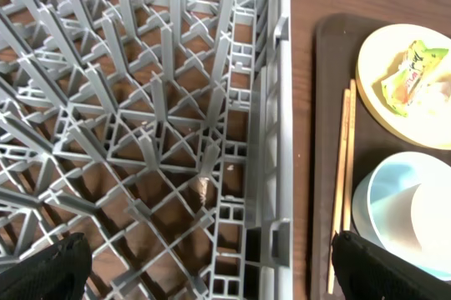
Which way should the camera pan to bring the light blue bowl located at (411,167) to the centre of the view, right or left?
right
If the yellow plate located at (443,132) had to be moved to sit on the centre marker, should it go right or left?
left
